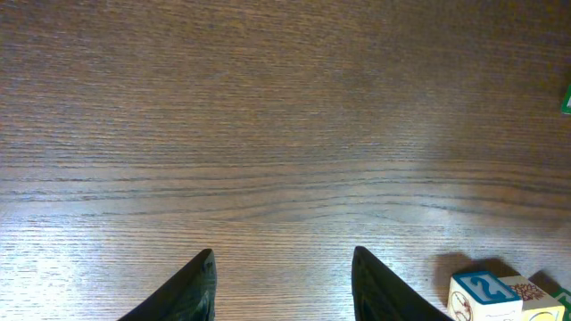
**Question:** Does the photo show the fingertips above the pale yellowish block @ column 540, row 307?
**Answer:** Yes

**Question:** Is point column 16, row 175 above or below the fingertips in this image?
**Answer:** Above

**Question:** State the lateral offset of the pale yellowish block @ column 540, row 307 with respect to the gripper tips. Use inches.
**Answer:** 6.7 in right

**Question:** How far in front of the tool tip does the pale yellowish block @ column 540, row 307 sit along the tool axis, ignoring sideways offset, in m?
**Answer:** About 0.059 m

